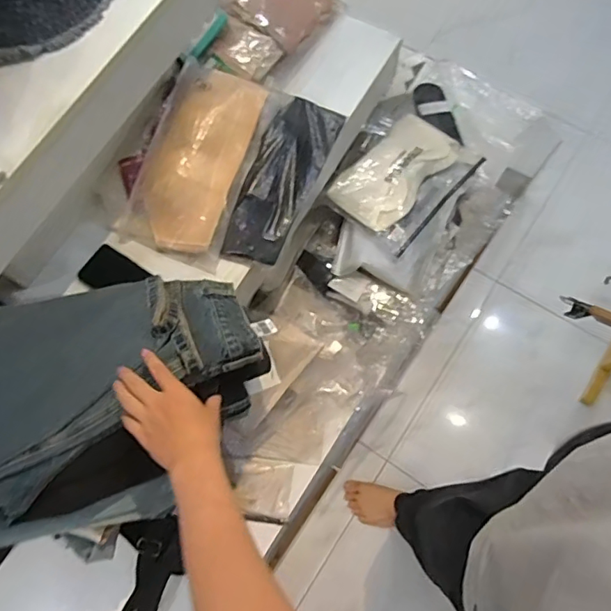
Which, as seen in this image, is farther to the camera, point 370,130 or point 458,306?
point 458,306

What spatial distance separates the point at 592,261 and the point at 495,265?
0.939 ft

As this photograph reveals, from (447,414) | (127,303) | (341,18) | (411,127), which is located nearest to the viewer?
(127,303)

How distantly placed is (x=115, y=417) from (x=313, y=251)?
592 millimetres

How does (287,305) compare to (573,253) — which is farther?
(573,253)

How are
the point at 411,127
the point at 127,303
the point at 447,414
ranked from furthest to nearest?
the point at 447,414, the point at 411,127, the point at 127,303

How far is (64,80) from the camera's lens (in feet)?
2.24

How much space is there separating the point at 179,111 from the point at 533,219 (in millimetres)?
1088

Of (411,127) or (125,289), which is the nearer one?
(125,289)

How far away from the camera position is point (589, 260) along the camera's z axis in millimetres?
1511

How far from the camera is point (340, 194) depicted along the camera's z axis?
3.518 feet

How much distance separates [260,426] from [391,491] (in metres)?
0.45

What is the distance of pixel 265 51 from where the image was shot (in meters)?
0.97

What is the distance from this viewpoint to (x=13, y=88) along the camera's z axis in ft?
2.19

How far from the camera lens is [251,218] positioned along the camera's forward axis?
886mm

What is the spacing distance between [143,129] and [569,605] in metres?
0.92

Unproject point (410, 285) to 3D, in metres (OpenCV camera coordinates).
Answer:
(0.215, -0.041, 1.068)

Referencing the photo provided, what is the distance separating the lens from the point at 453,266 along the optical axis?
1.17 metres

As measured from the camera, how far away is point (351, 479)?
4.354ft

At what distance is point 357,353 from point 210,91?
57.2cm

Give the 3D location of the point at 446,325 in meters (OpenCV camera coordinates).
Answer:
(0.402, 0.056, 1.497)

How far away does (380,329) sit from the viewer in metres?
1.06

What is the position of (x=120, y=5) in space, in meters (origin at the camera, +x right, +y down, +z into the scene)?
(-0.258, -0.418, 0.718)
